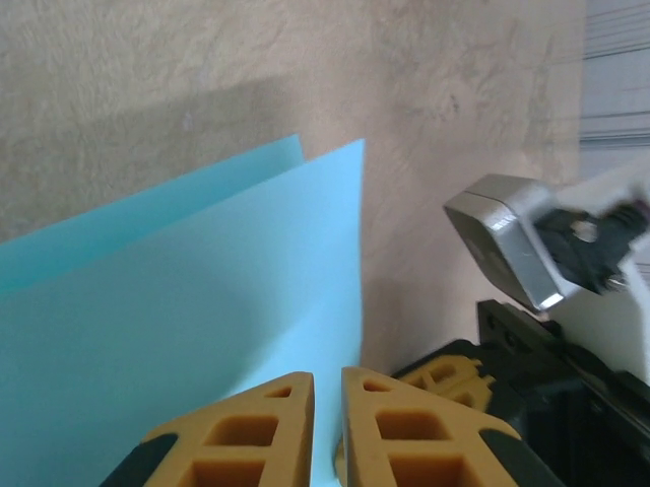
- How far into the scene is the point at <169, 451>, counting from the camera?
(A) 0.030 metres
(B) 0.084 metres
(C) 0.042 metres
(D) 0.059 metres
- (D)
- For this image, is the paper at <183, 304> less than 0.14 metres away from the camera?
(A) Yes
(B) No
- (A)
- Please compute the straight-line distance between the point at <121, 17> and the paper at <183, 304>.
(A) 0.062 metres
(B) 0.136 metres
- (A)
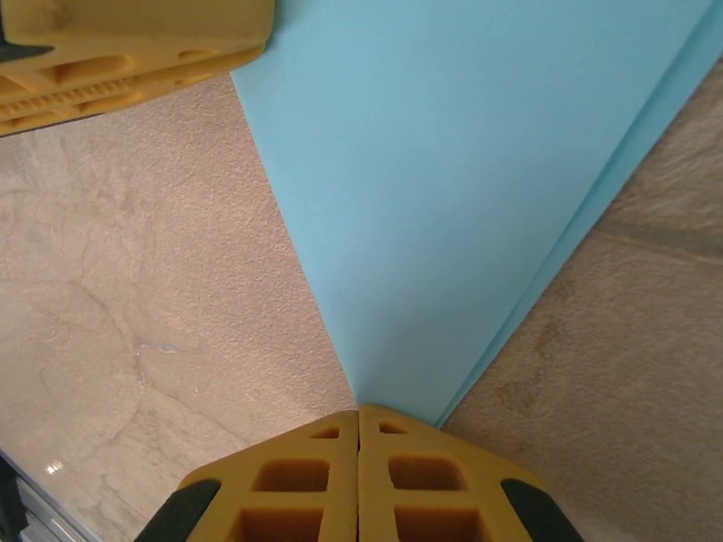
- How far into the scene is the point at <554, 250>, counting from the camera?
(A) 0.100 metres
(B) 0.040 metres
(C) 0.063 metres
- (C)
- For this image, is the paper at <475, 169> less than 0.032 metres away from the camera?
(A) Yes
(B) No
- (B)
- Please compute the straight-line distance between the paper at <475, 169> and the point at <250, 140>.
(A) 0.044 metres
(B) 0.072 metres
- (A)
